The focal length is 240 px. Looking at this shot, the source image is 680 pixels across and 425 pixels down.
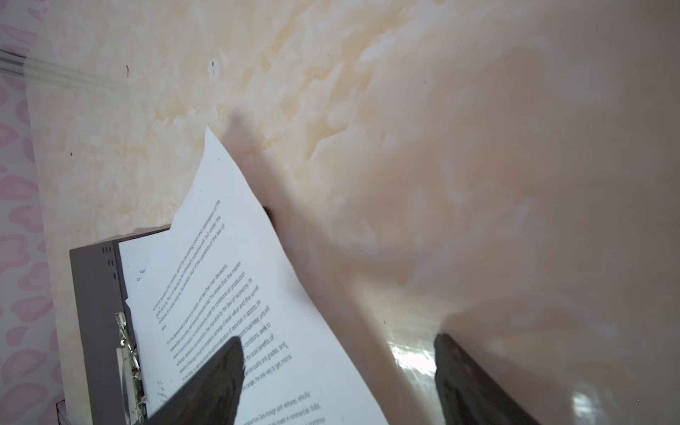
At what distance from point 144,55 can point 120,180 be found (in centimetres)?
12.9

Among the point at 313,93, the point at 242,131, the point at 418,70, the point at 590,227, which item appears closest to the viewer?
the point at 590,227

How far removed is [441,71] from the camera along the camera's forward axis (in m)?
0.09

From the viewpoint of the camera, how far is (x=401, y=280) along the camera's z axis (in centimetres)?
10.4

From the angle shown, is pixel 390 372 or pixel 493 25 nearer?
pixel 493 25

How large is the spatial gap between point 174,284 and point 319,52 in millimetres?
199

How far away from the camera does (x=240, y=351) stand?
0.09 meters

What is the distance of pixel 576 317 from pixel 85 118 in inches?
18.96

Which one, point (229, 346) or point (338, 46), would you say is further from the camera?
point (338, 46)

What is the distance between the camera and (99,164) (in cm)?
29.1

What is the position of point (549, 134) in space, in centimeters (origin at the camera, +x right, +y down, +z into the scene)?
(6.7, -2.3, 7.5)

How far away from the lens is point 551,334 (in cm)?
7.8

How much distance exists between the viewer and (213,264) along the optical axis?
0.17 m

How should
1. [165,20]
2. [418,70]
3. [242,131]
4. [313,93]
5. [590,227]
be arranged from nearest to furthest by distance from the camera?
1. [590,227]
2. [418,70]
3. [313,93]
4. [242,131]
5. [165,20]

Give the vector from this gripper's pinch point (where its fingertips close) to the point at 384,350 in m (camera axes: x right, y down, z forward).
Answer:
(0.022, 0.009, 0.016)

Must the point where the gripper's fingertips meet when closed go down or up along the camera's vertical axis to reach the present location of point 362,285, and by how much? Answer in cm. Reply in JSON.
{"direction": "up", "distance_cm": 1.8}

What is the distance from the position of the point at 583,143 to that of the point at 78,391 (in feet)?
2.46

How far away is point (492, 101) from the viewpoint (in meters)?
0.08

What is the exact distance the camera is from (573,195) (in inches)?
2.87

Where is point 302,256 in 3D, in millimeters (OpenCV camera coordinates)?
(-19, 22, 131)

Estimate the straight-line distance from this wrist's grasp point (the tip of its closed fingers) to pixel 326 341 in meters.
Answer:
0.03

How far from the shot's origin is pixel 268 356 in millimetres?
145

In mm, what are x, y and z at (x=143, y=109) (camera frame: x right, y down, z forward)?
(-179, -90, 219)

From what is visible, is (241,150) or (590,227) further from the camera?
(241,150)

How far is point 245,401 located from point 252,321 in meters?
0.06

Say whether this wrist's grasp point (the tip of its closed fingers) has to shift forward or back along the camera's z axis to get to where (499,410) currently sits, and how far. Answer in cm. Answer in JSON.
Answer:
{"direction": "back", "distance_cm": 3.5}

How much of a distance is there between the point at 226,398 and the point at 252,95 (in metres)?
0.14
